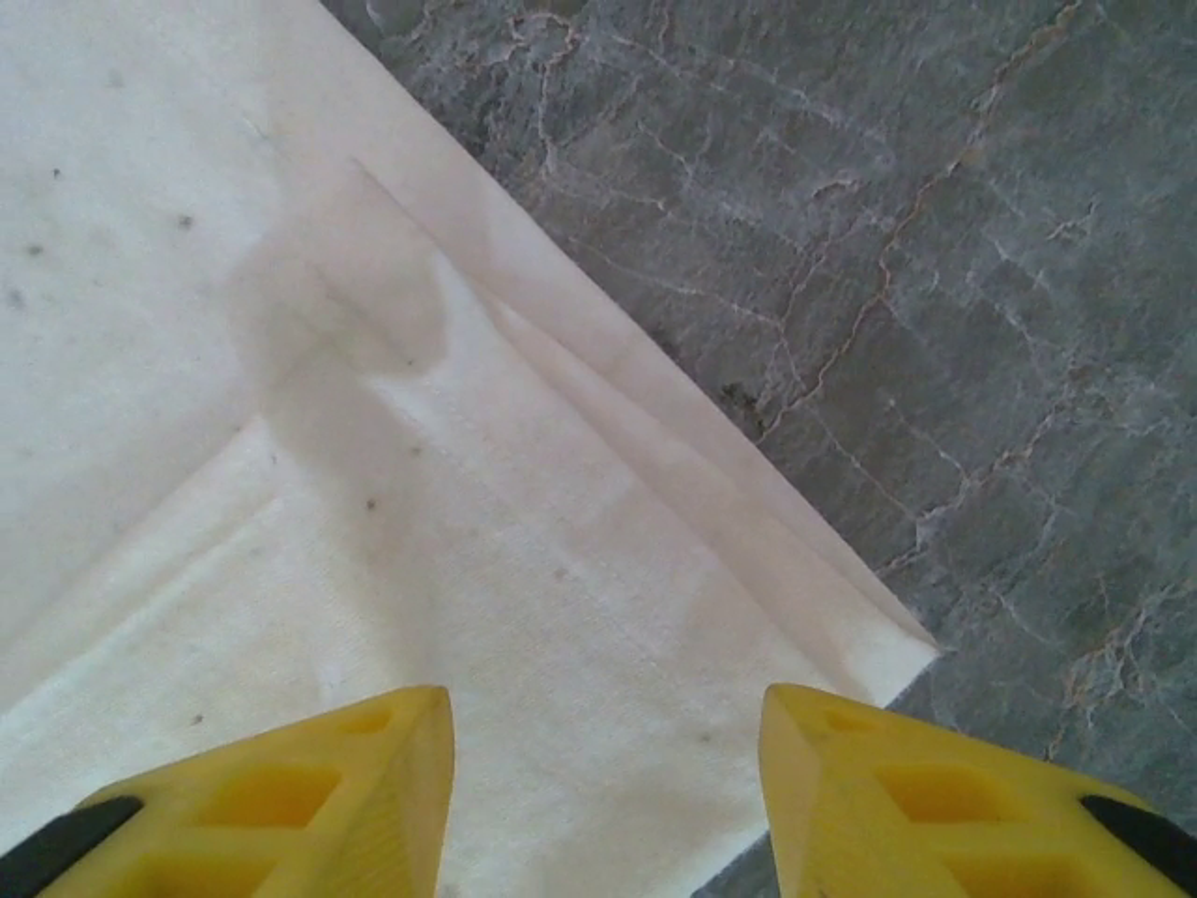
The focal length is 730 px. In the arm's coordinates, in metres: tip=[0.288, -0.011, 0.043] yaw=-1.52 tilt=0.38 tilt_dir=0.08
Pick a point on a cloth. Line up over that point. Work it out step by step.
Cloth: pixel (339, 448)
Spot straight below the gripper: (611, 639)
Gap right in the image ≈ -0.044 m
Gap up in the image ≈ 0.032 m
Image right, in the arm's axes = (cos(yaw), sin(yaw)) = (cos(-1.52), sin(-1.52)) = (0.051, -0.999)
Image up, in the arm's axes = (-sin(yaw), cos(yaw)) = (0.999, 0.051)
Move = gap right × image right + gap up × image up = -0.044 × (0.051, -0.999) + 0.032 × (0.999, 0.051) = (0.030, 0.046) m
Goal = tip + move = (0.288, -0.011) + (0.030, 0.046) = (0.318, 0.035) m
Distance to move = √(0.030² + 0.046²) = 0.055 m
Already lined up (within 0.02 m)? 0.055 ≥ 0.02, so no
